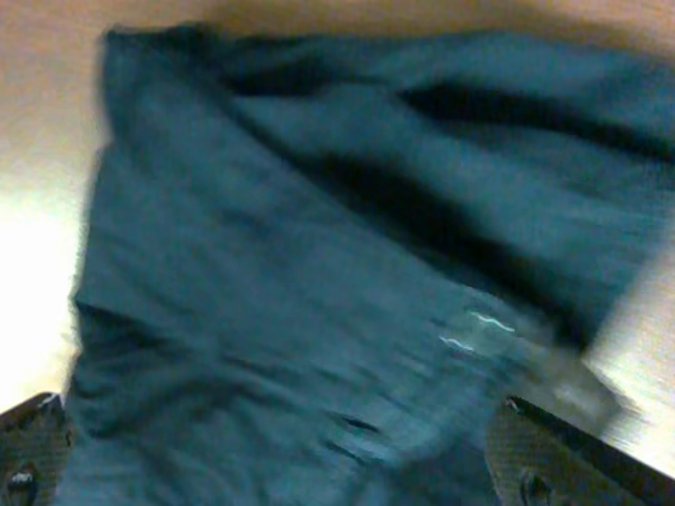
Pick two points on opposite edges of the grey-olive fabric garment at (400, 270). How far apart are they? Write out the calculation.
Actual size ~ 25.6 cm
Opposite edges: (85, 264), (633, 275)
Size in the image = sqrt((633 - 85)**2 + (275 - 264)**2) = 548 px
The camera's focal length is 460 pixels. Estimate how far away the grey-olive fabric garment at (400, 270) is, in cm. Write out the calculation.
Depth = focal length * actual size / size in the image = 460 * 25.6 / 548 = 21.5 cm
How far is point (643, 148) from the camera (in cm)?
17.9
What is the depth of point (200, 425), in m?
0.242
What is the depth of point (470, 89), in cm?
18.7
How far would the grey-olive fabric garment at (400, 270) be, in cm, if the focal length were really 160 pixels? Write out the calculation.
Depth = focal length * actual size / size in the image = 160 * 25.6 / 548 = 7.5 cm
